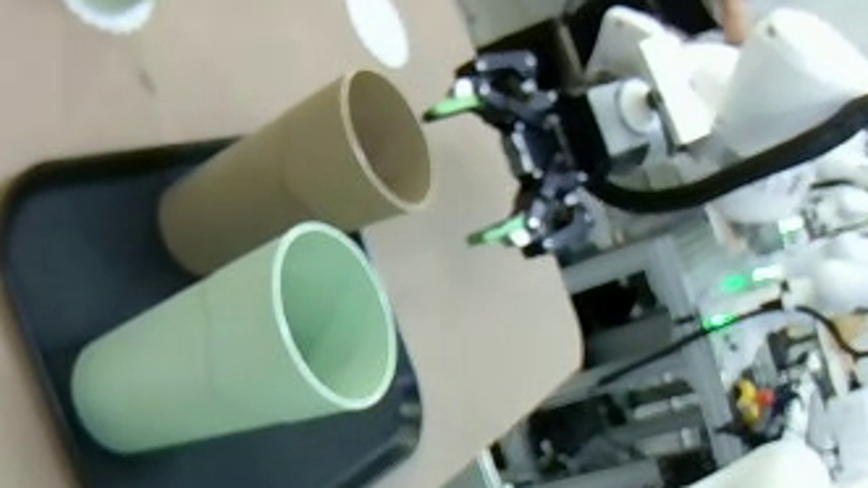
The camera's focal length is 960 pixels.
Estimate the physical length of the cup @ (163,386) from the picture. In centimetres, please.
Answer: approx. 16.7 centimetres
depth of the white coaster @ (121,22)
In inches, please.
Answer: approx. 23.6 inches
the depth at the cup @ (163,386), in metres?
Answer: approx. 0.447 metres
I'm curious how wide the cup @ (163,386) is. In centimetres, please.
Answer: approx. 7.2 centimetres
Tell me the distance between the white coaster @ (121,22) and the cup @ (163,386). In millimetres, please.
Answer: approx. 295 millimetres
